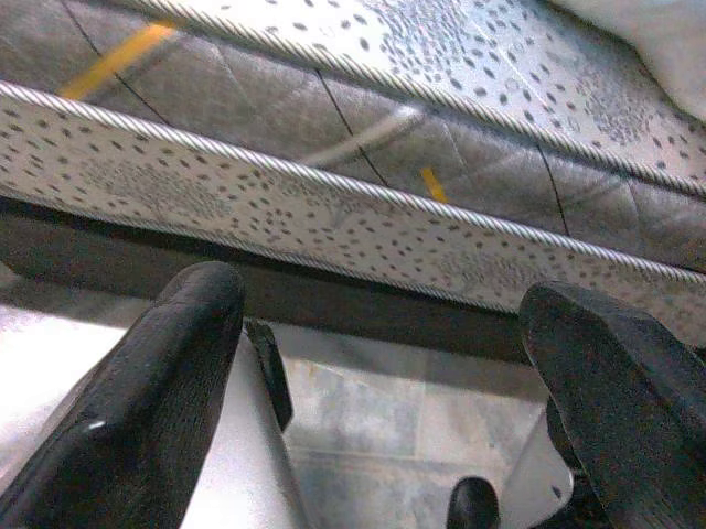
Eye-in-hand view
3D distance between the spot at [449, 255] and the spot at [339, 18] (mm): 200
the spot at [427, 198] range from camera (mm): 313
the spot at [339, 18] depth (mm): 266
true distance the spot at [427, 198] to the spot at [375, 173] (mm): 43
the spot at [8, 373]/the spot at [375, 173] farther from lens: spot at [8, 373]
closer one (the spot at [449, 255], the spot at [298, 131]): spot at [298, 131]
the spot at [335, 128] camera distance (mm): 272
